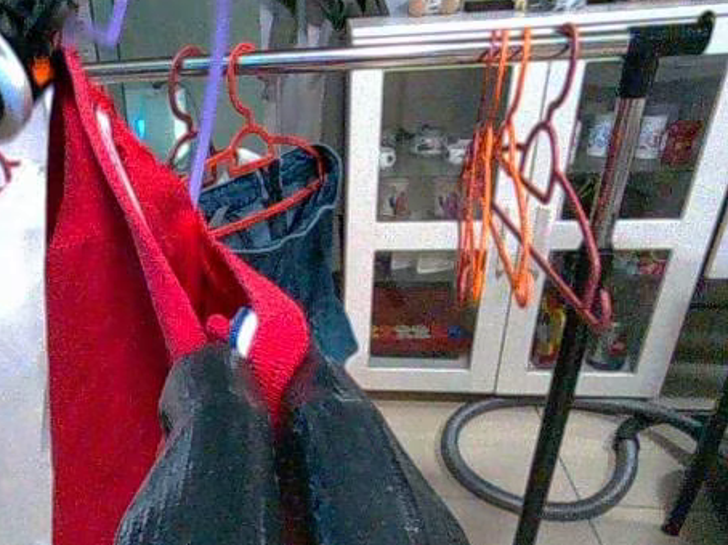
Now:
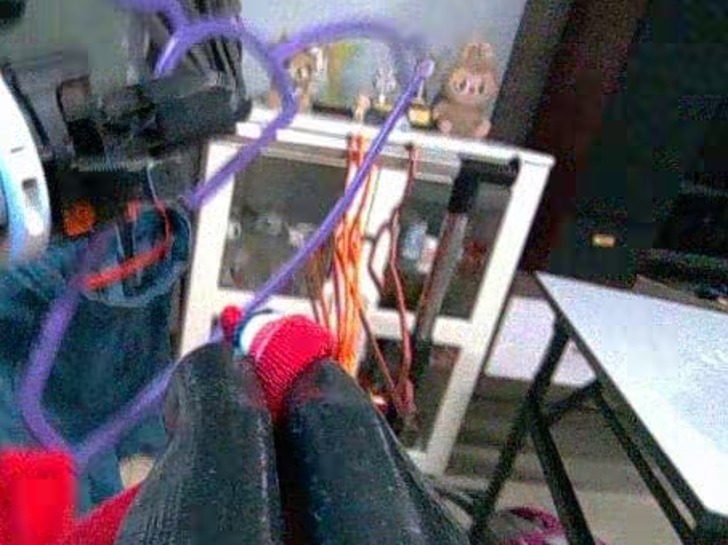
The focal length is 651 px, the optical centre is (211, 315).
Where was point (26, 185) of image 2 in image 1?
moved
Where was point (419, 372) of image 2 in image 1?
[607, 284]
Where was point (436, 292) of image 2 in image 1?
[613, 193]
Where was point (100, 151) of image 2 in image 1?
moved
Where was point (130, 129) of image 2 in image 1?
moved
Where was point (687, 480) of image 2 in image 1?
out of view
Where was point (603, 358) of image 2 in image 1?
out of view
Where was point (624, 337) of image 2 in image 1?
out of view
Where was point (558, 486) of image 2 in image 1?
out of view
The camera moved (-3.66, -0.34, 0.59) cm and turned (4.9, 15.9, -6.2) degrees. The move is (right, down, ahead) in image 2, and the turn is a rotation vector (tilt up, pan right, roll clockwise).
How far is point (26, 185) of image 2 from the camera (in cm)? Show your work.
Same point in image 1: it moved, so can't triangulate
Depth ≈ 19.6 cm
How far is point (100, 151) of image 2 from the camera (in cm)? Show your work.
Same point in image 1: it moved, so can't triangulate
Depth ≈ 22.3 cm
